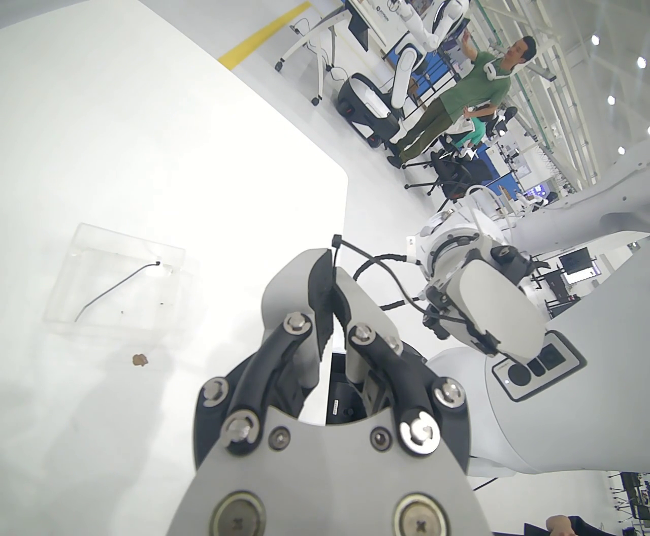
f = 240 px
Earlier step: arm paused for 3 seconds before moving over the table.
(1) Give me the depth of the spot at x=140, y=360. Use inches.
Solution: 9.2 inches
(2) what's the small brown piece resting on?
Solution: the white table
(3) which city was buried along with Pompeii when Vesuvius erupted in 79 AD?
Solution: Herculaneum
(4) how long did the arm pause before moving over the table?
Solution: The arm paused for 3 seconds.
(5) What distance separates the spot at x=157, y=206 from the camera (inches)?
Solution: 11.9 inches
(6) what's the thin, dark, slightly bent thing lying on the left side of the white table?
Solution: a black cable tie
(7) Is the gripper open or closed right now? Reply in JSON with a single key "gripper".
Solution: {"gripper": "closed"}
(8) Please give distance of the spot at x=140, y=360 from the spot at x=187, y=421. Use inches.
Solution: 3.1 inches
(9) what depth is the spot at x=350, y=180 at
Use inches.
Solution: 87.4 inches
